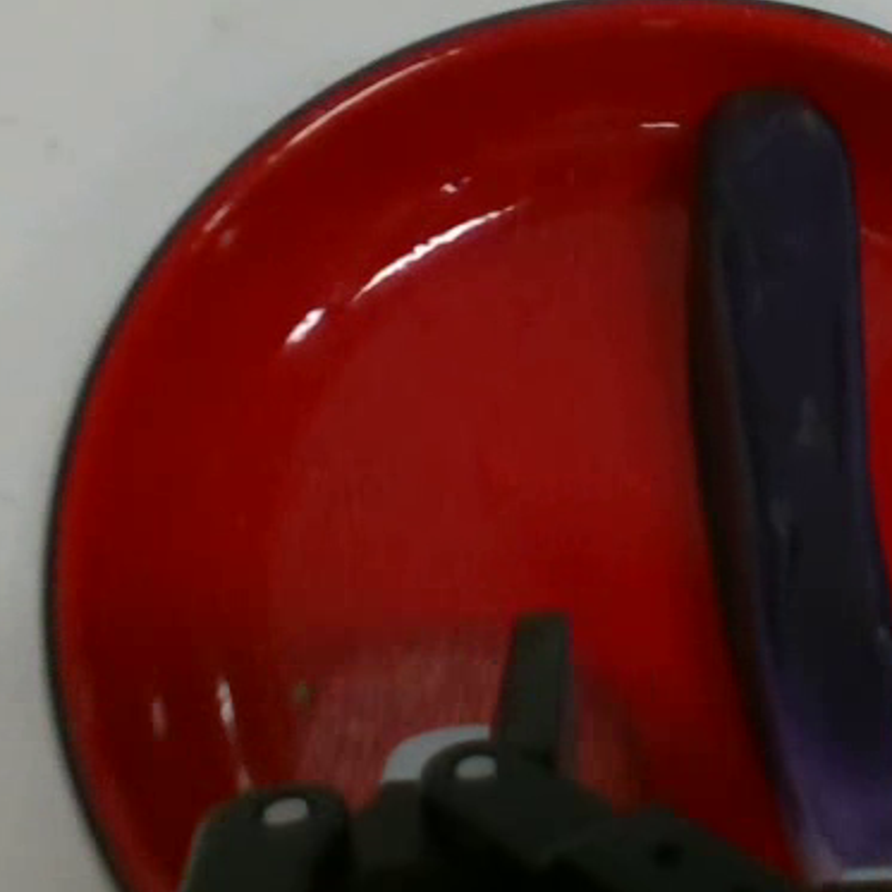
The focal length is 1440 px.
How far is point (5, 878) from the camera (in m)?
0.289
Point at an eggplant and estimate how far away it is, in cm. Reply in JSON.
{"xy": [790, 448], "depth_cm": 28.1}
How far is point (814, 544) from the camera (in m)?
0.276
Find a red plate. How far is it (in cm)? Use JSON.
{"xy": [436, 498], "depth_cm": 31.2}
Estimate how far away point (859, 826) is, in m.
0.258
